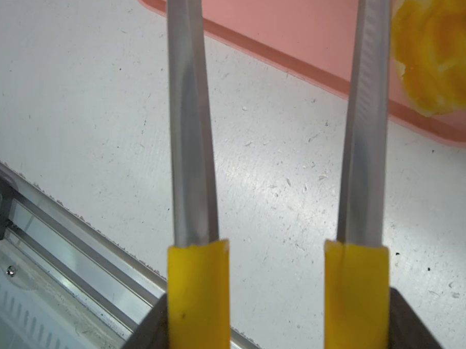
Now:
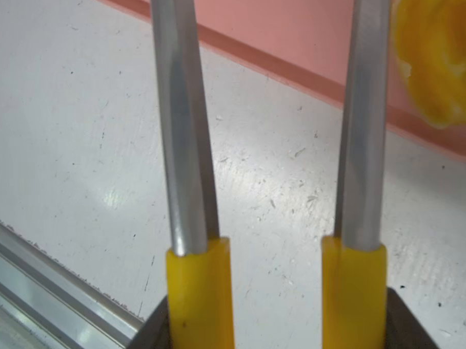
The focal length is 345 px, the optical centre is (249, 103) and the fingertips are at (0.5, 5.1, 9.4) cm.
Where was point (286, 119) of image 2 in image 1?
[302, 110]
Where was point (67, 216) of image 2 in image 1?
[111, 193]
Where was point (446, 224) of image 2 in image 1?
[435, 199]
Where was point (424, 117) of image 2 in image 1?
[415, 107]
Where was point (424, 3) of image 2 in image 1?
[416, 14]
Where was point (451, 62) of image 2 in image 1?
[436, 61]
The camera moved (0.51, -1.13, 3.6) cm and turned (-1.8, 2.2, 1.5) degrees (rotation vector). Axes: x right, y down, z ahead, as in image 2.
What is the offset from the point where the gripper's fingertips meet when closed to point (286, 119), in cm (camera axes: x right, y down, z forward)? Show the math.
Match in image 1: (302, 110)
Lens distortion: small
With the camera's turn undone = (302, 110) rotated by (1.8, -2.2, -1.5) degrees = (289, 98)
Shift in y = 98 − 119 = -21 px
Pixels from centre = 98 − 103 = -5 px
Depth = (focal length × move down − pixels from centre × move ahead) ÷ shift = (345 × (-1.13) − (-5) × 3.6) ÷ (-21) = (-389.85 − (-18)) ÷ (-21) = -371.85 ÷ (-21) = 17.7 cm
Right of the camera = (x − centre x) × depth ÷ focal length = (286 − 249) × 17.7 ÷ 345 = 1.9 cm
Down from the camera = (y − centre y) × depth ÷ focal length = (119 − 103) × 17.7 ÷ 345 = 0.8 cm
Offset = (right, down, depth) − fingertips = (1.9, 0.8, 17.7) − (0.5, 5.1, 9.4) = (1.4, -4.3, 8.3) cm
Would closing now pinch that exact spot? no
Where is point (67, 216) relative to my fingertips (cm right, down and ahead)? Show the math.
Match in image 1: (111, 193)
Lens distortion: small
With the camera's turn undone = (111, 193) rotated by (1.8, -2.2, -1.5) degrees = (99, 187)
Shift in x = 99 − 67 = 32 px
Pixels from centre = 99 − 249 = -150 px
Depth = (focal length × move right − pixels from centre × move ahead) ÷ shift = (345 × 0.51 − (-150) × 3.6) ÷ 32 = (175.95 − (-540)) ÷ 32 = 715.95 ÷ 32 = 22.4 cm
Right of the camera ≈ -11.9 cm
Down from the camera ≈ 6.9 cm
Offset = (right, down, depth) − fingertips = (-11.9, 6.9, 22.4) − (0.5, 5.1, 9.4) = (-12.4, 1.8, 13.0) cm
Would closing now pinch that exact spot? no
